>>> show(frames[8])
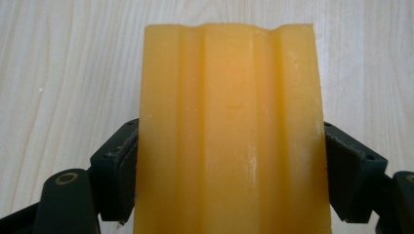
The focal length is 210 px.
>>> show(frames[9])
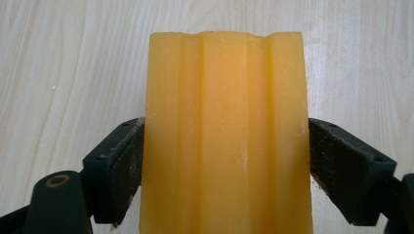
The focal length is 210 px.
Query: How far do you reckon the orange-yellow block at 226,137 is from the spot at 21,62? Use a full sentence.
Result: Taking depth into account, the orange-yellow block at 226,137 and the spot at 21,62 are 0.217 m apart.
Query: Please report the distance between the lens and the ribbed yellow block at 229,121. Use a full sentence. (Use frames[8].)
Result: The range from the camera to the ribbed yellow block at 229,121 is 0.074 m.
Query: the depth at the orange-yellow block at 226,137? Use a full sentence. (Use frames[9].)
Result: The range from the camera to the orange-yellow block at 226,137 is 0.080 m.
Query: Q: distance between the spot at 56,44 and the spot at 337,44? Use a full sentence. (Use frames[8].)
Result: Going straight from the spot at 56,44 to the spot at 337,44 covers 0.237 m.
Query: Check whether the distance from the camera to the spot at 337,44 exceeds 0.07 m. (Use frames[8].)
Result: yes
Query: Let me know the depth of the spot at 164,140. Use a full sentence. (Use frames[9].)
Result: The z-distance from the camera to the spot at 164,140 is 0.081 m.
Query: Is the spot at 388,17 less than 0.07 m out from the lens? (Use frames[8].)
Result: no
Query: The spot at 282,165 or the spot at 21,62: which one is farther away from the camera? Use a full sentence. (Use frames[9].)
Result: Of the spot at 282,165 and the spot at 21,62, the camera is farther from the spot at 21,62.
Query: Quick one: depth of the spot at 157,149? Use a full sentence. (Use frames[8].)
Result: Measured from the camera, the spot at 157,149 is 0.075 m away.
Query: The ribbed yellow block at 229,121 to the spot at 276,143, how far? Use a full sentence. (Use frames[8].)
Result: Measured in 3D, the distance from the ribbed yellow block at 229,121 to the spot at 276,143 is 0.018 m.
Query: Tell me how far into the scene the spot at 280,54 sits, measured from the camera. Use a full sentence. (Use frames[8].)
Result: Along the camera's viewing axis, the spot at 280,54 is 0.079 m out.
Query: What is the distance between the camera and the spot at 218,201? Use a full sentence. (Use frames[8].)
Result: Relative to the camera, the spot at 218,201 sits at a depth of 0.071 m.
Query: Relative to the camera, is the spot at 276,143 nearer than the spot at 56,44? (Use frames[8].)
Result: yes
